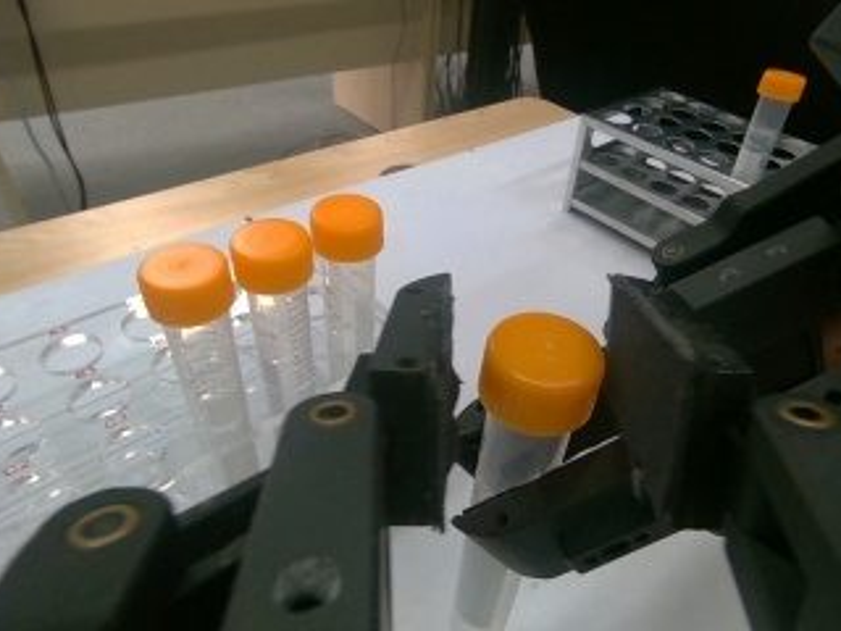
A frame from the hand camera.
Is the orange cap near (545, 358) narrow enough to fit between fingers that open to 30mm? Yes
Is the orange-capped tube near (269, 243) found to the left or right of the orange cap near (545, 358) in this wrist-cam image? left
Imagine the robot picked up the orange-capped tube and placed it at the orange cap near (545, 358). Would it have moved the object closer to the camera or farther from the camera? closer
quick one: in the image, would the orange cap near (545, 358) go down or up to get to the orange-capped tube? up
